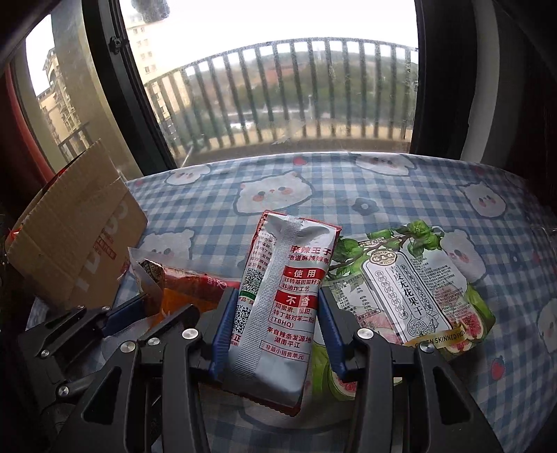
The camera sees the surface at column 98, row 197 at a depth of 17.9 centimetres.
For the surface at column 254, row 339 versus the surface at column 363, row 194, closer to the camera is the surface at column 254, row 339.
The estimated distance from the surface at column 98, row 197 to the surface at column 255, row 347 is 23.5 centimetres.
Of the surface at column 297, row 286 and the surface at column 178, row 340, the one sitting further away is the surface at column 297, row 286.
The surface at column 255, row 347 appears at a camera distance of 9.8 centimetres.
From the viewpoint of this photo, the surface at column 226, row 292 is 10.8 centimetres away.
